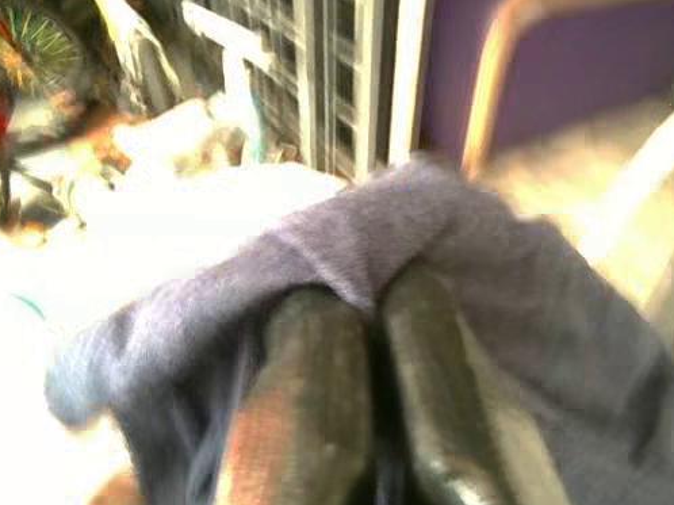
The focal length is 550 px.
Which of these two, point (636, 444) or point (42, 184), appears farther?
point (42, 184)

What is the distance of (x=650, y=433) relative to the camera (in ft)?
0.388

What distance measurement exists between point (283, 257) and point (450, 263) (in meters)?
0.031

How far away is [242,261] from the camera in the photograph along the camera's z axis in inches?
3.43

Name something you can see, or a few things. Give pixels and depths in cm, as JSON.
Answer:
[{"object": "navy garment", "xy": [528, 339], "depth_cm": 11.1}]

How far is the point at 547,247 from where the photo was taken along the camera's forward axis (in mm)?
119

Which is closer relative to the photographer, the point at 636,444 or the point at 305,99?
the point at 636,444

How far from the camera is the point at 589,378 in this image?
0.117 meters

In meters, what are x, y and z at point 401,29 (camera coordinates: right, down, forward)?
(0.110, -0.386, 0.941)

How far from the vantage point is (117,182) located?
1178 millimetres

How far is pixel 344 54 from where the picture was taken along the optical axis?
990 millimetres

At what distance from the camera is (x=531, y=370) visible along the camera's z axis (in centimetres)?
11.0

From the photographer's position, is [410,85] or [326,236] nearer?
[326,236]

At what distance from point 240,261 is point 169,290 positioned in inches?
0.67

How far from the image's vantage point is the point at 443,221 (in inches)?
3.75

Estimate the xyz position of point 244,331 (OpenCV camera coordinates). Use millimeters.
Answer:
(-14, 12, 82)

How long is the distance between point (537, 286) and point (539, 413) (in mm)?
26

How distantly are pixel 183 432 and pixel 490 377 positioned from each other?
0.201ft
